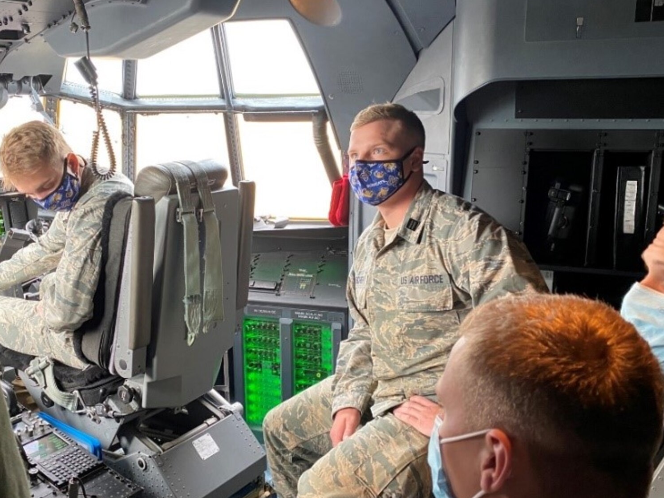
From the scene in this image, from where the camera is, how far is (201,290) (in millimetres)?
2561

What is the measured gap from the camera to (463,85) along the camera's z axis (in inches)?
114

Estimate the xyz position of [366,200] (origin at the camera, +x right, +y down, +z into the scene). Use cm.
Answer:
(14, -19, 253)

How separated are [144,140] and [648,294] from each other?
4.47 m

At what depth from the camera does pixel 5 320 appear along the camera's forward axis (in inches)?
112

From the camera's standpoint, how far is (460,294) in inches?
89.5

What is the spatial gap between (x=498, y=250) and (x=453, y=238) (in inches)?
7.1

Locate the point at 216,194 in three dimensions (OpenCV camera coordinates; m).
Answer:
(-0.48, -0.23, 2.66)

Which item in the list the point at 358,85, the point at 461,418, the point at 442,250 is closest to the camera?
the point at 461,418

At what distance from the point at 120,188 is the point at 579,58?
1969 millimetres

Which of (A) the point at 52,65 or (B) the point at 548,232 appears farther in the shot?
(A) the point at 52,65

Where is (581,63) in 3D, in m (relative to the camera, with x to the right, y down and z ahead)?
(1.00, -0.75, 2.65)

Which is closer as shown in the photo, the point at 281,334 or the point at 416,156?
the point at 416,156

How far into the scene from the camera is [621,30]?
8.54 ft

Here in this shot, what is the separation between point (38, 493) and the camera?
2232mm

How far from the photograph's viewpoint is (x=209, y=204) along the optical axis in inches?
100

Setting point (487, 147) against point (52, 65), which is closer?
point (487, 147)

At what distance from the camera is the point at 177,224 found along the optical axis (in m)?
2.50

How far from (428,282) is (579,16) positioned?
4.19 ft

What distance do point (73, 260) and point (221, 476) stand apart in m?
1.12

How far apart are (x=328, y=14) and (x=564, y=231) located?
1.77 metres

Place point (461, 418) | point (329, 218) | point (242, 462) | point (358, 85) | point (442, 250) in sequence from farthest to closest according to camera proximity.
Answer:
1. point (329, 218)
2. point (358, 85)
3. point (242, 462)
4. point (442, 250)
5. point (461, 418)

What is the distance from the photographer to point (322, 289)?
437 centimetres
